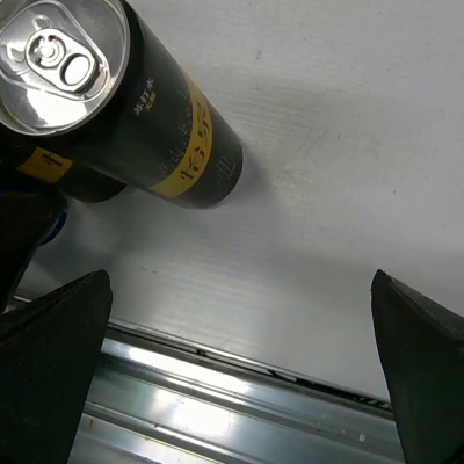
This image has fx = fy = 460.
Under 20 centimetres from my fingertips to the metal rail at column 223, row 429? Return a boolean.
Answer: True
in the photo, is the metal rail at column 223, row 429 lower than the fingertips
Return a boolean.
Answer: True
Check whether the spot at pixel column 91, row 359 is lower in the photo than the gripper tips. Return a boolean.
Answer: True
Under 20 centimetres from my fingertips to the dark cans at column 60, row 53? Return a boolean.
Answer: True
